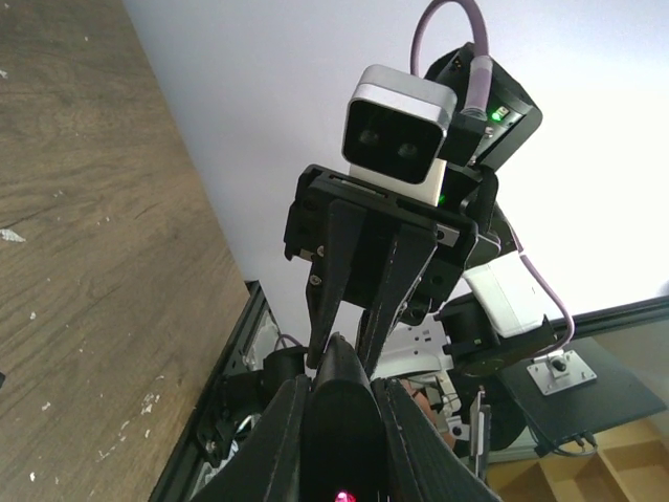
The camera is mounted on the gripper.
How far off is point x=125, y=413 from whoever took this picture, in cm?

The camera is 42.6 cm from point x=125, y=413.

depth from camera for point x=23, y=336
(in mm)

About 342 mm.

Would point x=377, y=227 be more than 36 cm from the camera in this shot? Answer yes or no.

no

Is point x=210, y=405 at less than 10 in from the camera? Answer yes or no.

no

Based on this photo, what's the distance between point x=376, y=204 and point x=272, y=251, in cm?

Best guess: 66.3 cm.

